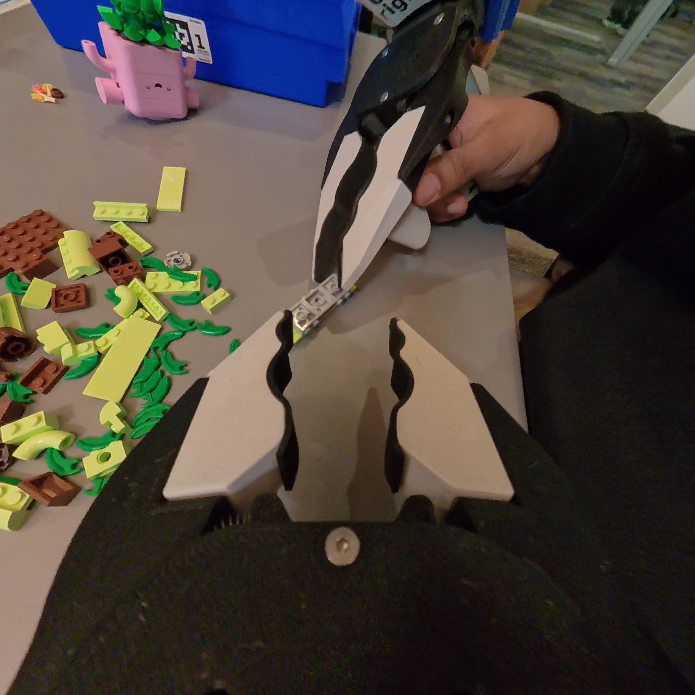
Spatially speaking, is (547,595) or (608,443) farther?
(608,443)

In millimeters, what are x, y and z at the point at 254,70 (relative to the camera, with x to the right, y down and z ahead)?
(-92, -273, 288)

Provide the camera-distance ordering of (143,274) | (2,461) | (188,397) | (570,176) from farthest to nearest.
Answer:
1. (570,176)
2. (143,274)
3. (2,461)
4. (188,397)

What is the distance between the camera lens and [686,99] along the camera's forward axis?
6.086 ft

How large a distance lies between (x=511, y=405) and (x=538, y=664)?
170 millimetres

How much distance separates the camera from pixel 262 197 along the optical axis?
0.238 meters

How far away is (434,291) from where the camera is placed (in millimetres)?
221

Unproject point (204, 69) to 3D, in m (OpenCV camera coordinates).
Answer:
(-0.143, -0.278, 0.291)

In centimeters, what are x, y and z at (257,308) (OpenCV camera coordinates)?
(-5.9, -2.6, 19.2)

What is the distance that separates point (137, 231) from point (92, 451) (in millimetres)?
148

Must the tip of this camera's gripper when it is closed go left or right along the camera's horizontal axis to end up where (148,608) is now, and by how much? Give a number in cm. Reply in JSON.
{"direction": "left", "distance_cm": 2.9}

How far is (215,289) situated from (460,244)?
0.199 m

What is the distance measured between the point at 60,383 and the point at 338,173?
0.200m

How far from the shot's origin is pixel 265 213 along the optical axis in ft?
0.757

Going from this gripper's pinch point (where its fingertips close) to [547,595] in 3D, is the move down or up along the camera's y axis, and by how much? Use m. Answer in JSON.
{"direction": "down", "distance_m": 0.052}

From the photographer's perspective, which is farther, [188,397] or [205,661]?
[188,397]

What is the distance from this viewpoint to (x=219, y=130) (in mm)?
268

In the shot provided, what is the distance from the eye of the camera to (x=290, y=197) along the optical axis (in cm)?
24.3

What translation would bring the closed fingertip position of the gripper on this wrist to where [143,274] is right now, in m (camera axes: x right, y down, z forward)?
(-0.130, -0.032, 0.032)

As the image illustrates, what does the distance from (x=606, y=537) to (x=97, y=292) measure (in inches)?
11.91

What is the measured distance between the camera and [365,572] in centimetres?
4.7

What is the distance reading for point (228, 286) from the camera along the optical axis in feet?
0.643

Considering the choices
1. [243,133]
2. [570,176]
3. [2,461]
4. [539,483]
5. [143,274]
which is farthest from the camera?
[243,133]

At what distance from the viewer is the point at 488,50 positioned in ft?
6.411

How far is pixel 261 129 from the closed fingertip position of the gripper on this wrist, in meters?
0.245

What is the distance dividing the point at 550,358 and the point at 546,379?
0.014m
